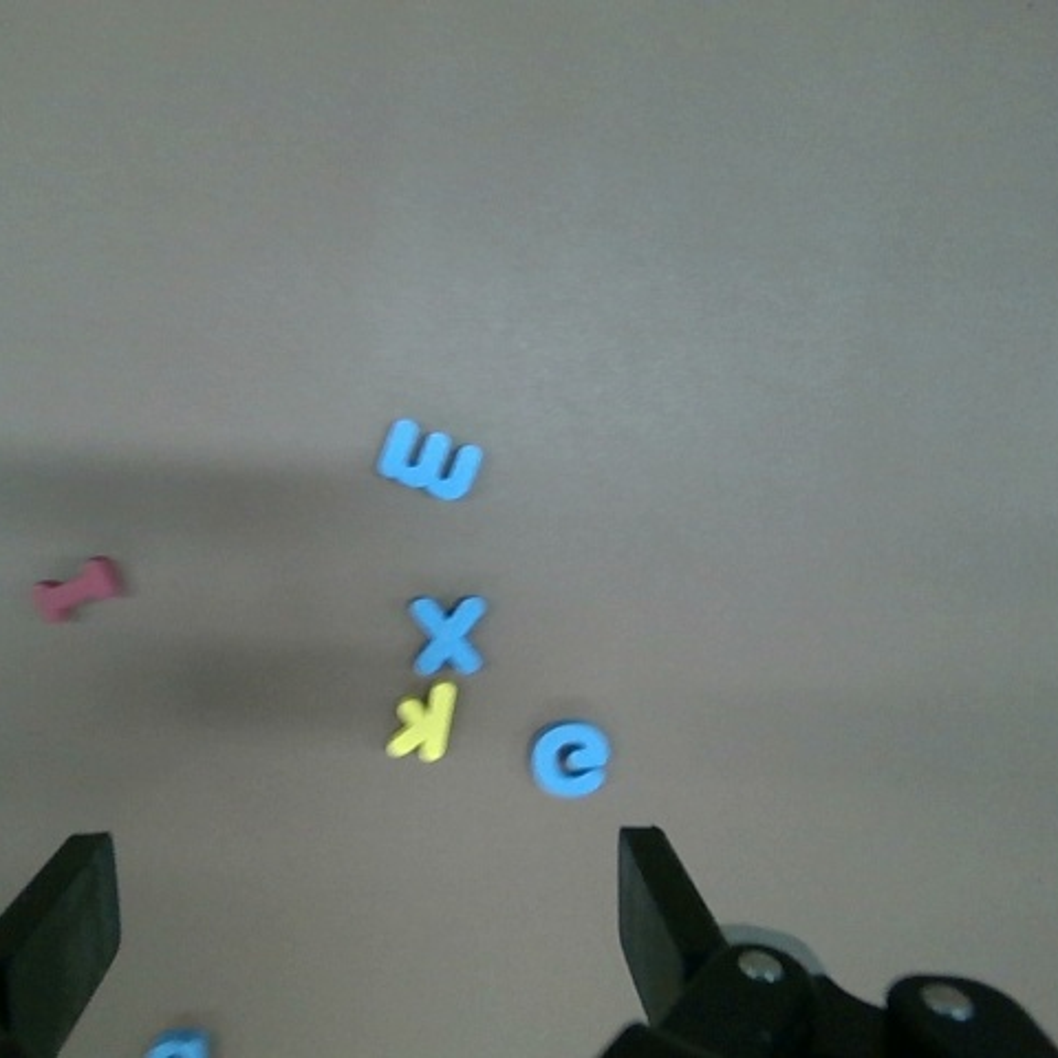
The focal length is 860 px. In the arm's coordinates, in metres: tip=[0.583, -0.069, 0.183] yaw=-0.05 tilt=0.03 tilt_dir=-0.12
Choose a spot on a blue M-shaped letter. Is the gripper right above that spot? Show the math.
Blue M-shaped letter: at (417, 472)
Going straight down, the gripper lands at: (383, 623)
Offset right in the image ≈ 0.015 m
Offset up in the image ≈ 0.063 m
Image right, in the arm's axes = (cos(yaw), sin(yaw)) = (cos(-0.05), sin(-0.05)) = (0.999, -0.050)
Image up, in the arm's axes = (-sin(yaw), cos(yaw)) = (0.050, 0.999)
Move = offset right × image right + offset up × image up = 0.015 × (0.999, -0.050) + 0.063 × (0.050, 0.999) = (0.018, 0.062) m
New position = tip + move = (0.583, -0.069) + (0.018, 0.062) = (0.601, -0.007) m
Distance to move = √(0.018² + 0.062²) = 0.065 m
Lined up (within 0.02 m)? 0.065 ≥ 0.02, so no
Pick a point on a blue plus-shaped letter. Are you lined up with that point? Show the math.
Blue plus-shaped letter: at (448, 629)
Going straight down, the gripper lands at: (383, 623)
Offset right in the image ≈ 0.027 m
Offset up in the image ≈ -0.002 m
Image right, in the arm's axes = (cos(yaw), sin(yaw)) = (cos(-0.05), sin(-0.05)) = (0.999, -0.050)
Image up, in the arm's axes = (-sin(yaw), cos(yaw)) = (0.050, 0.999)
Move = offset right × image right + offset up × image up = 0.027 × (0.999, -0.050) + (-0.002) × (0.050, 0.999) = (0.027, -0.003) m
New position = tip + move = (0.583, -0.069) + (0.027, -0.003) = (0.610, -0.072) m
Distance to move = √(0.027² + (-0.003)²) = 0.027 m
Lined up (within 0.02 m)? 0.027 ≥ 0.02, so no
